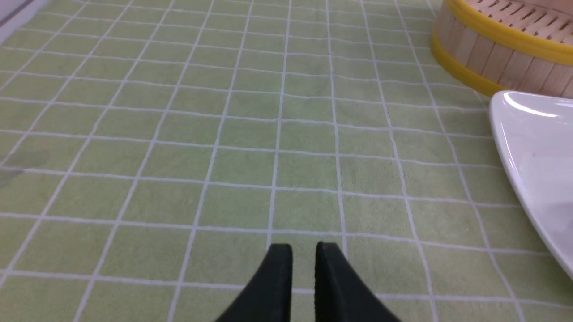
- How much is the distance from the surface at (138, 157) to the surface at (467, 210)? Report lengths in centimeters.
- 24.2 cm
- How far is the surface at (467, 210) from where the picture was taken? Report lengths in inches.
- 11.3 in
